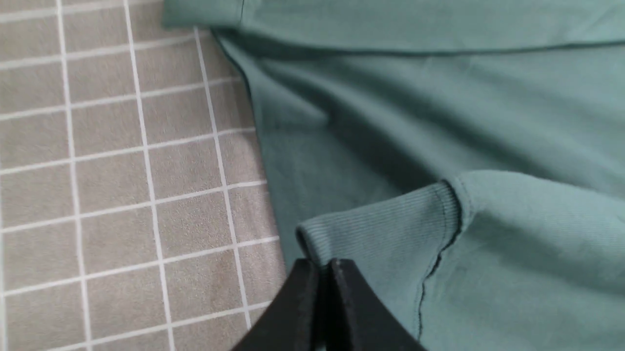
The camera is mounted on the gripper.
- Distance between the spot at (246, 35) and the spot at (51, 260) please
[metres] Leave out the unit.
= 0.194
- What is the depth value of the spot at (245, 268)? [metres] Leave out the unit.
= 0.283
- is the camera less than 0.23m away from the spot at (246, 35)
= No
